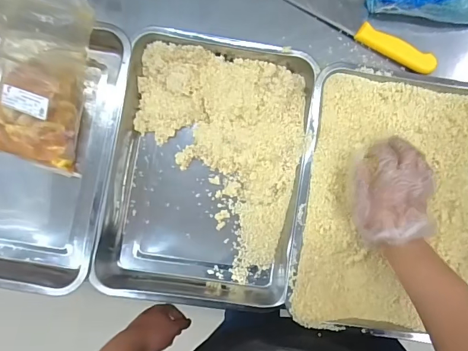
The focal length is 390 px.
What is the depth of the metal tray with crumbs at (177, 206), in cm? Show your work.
Endpoints: (223, 37), (184, 304)
Physical span: about 41.2 cm
Span in the image = sqrt((223 - 184)^2 + (304 - 37)^2) = 270 px
Depth = focal length * physical span / span in the image = 390 * 41.2 / 270 = 59.5 cm
